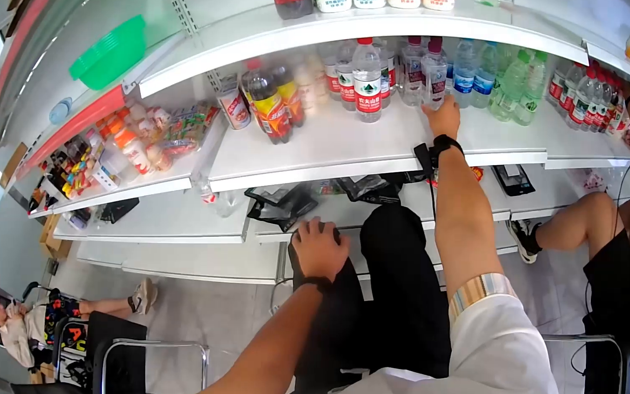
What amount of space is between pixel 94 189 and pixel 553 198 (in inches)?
76.00

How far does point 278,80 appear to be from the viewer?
21.23 inches

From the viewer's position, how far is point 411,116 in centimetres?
62.1

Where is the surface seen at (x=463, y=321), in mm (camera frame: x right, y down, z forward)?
(156, 130, 213)

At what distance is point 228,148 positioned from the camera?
68.1 centimetres

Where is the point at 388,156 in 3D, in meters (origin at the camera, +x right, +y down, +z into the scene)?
(0.162, -0.091, 0.547)

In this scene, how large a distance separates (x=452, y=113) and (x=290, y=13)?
1.351 ft

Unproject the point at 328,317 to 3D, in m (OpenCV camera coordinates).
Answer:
(0.028, 0.252, 0.495)

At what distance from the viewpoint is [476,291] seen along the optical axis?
220 millimetres

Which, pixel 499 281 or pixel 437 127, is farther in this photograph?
pixel 437 127

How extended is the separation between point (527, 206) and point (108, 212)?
6.707 feet

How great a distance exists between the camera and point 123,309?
3.786 ft

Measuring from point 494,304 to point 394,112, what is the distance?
1.837 feet

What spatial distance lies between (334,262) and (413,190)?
0.489 m

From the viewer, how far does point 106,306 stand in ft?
3.629

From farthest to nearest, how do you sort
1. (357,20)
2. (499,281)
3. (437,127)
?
1. (437,127)
2. (357,20)
3. (499,281)

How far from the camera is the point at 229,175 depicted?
61.5 cm

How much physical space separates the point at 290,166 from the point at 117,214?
1171mm

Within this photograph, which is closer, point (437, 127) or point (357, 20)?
point (357, 20)

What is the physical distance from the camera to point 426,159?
49.1 centimetres

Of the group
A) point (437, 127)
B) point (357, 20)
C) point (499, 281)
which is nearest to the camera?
point (499, 281)

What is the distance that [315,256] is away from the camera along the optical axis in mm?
503
